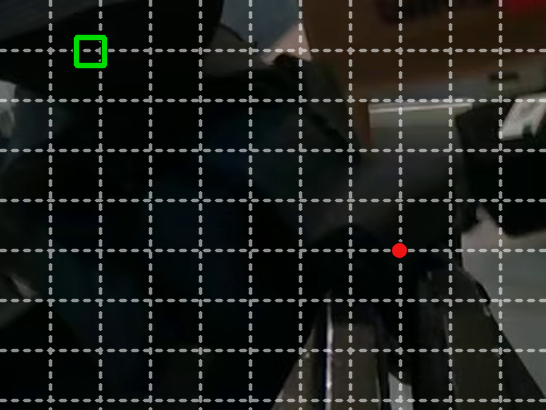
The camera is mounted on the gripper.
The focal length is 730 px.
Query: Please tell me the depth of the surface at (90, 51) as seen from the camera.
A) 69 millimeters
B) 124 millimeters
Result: B
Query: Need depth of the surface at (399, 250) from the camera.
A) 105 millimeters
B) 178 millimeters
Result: A
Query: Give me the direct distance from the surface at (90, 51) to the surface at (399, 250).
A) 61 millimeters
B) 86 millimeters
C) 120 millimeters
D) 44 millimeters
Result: A
